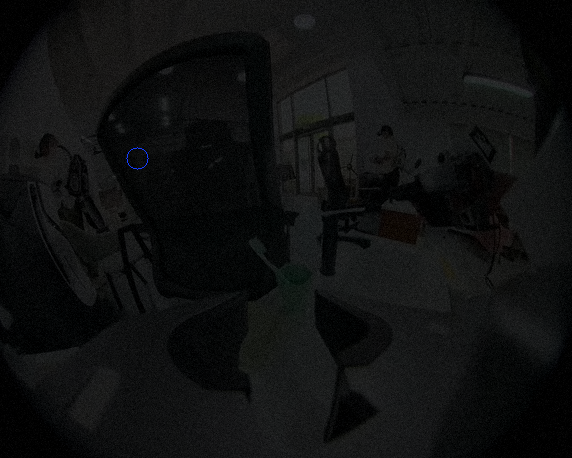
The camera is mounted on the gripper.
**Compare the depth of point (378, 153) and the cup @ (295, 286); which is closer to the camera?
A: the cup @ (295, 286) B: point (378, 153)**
A

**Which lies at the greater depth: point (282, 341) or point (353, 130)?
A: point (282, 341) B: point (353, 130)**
B

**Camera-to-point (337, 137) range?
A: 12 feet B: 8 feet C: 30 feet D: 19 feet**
A

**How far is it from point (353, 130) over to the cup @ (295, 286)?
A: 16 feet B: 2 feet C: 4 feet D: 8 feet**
A

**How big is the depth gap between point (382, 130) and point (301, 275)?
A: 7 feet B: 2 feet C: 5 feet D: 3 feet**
A

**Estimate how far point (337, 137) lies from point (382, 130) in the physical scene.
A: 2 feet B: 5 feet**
B

